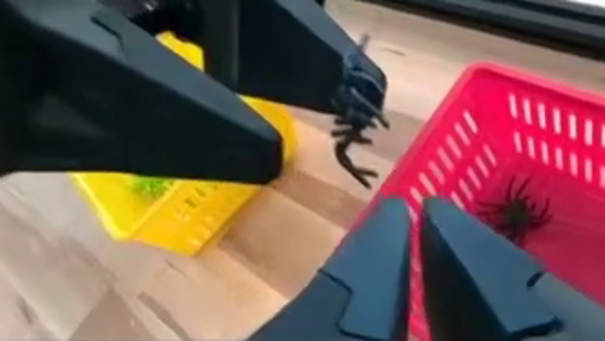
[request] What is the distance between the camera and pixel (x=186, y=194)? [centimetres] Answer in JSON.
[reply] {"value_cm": 30.4}
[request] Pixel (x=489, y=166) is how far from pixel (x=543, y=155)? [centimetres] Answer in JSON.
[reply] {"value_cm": 2.6}
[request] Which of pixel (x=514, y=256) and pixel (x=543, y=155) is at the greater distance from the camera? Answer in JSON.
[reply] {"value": "pixel (x=543, y=155)"}
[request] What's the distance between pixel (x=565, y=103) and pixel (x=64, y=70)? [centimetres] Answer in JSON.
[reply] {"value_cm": 18.5}
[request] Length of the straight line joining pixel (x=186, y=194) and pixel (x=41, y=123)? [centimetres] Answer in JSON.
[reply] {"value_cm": 15.9}
